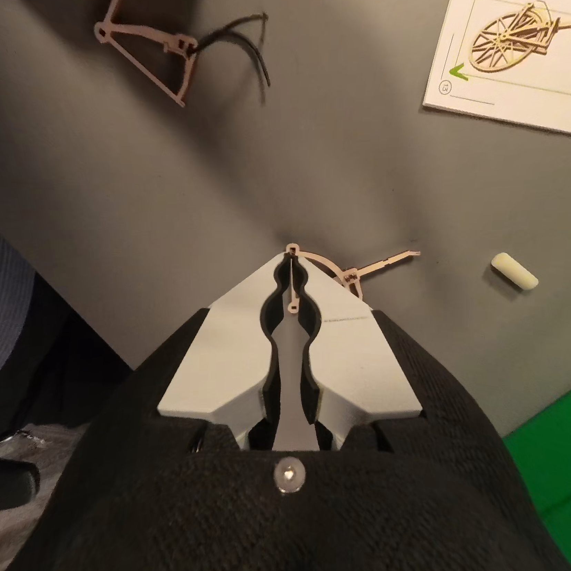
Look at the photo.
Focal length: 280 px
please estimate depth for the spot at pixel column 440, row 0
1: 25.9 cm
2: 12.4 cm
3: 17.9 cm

2

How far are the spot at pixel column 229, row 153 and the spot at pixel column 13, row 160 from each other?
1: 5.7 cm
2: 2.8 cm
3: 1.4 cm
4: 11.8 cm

4

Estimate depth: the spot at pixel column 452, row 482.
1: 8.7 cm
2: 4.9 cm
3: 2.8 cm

2

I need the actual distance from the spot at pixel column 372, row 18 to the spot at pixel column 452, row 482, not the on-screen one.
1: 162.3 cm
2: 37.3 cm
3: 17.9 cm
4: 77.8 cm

3

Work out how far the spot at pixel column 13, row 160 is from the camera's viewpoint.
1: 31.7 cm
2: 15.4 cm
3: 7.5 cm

2

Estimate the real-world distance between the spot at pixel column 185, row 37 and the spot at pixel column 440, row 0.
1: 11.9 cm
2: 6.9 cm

1

